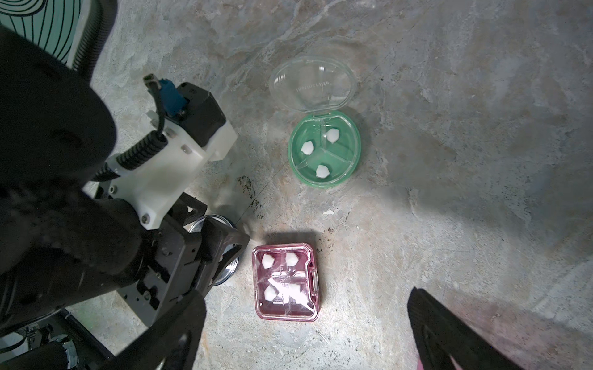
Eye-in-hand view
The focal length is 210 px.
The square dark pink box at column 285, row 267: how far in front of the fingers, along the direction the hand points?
89 millimetres.

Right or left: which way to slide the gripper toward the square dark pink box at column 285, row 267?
The answer is left.

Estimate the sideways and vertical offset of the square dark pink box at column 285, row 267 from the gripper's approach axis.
The gripper should go 16 millimetres left and 77 millimetres down.

